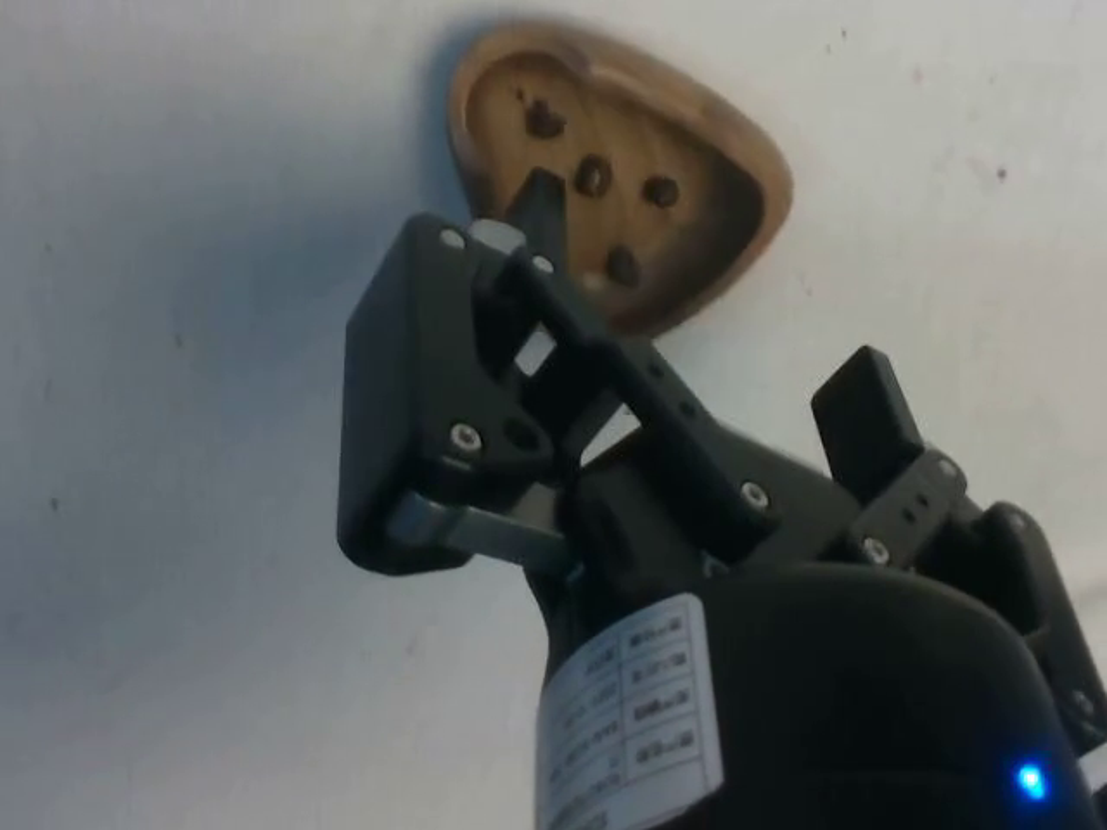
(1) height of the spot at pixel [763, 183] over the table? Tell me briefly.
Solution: It's 1.8 centimetres up.
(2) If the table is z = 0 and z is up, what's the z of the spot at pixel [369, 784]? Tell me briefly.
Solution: Its height is 0.0 centimetres.
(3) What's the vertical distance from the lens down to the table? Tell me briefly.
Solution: It's 24.9 centimetres up.
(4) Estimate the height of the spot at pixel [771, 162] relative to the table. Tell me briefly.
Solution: Its height is 1.6 centimetres.
